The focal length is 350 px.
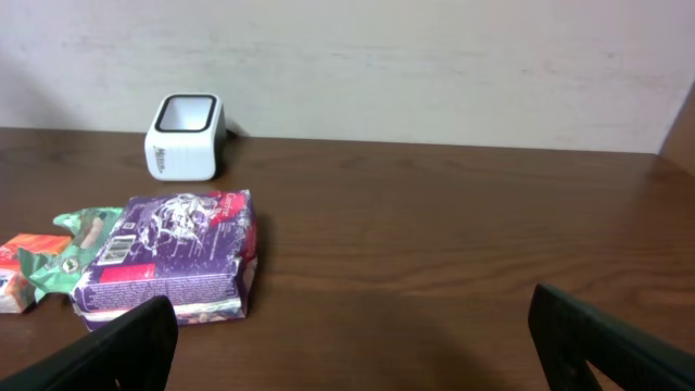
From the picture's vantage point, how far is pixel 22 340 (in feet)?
0.87

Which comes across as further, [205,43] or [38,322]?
[205,43]

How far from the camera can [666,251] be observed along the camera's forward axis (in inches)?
15.07

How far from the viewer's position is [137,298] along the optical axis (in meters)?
0.25

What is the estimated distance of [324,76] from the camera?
0.56 metres

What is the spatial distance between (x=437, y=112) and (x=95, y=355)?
1.916ft

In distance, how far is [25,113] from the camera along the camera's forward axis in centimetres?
60.3

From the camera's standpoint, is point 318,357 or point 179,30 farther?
point 179,30

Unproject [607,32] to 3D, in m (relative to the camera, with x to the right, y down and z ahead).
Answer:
(0.394, -0.242, 0.522)

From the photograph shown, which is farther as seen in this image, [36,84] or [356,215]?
[36,84]

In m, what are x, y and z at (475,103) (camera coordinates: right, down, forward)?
(0.216, -0.149, 0.580)

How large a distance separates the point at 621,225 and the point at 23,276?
612 mm

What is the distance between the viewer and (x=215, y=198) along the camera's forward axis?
1.103 ft

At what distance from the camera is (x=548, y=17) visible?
0.51 metres

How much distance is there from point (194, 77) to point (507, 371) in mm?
573

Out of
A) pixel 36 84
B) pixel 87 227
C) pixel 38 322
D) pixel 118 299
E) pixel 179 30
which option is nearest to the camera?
pixel 118 299

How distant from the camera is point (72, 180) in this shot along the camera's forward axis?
0.47 meters

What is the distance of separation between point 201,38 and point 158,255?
401 mm

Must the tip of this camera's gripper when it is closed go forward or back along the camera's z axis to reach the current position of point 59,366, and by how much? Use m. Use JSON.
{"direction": "back", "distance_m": 0.032}

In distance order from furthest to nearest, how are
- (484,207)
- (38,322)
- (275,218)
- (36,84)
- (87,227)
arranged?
1. (36,84)
2. (484,207)
3. (275,218)
4. (87,227)
5. (38,322)

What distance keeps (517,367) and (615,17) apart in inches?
21.03

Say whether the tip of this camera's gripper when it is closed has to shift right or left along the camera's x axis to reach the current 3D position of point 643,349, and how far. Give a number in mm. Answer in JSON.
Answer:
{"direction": "right", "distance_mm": 52}

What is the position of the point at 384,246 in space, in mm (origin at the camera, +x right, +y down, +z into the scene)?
(43, 55, 374)

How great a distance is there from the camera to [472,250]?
0.37 m

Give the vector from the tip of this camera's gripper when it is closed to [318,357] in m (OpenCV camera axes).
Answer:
(-0.019, 0.087, 0.167)

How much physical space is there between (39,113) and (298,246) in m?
0.56

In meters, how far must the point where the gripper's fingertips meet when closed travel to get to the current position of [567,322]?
0.05
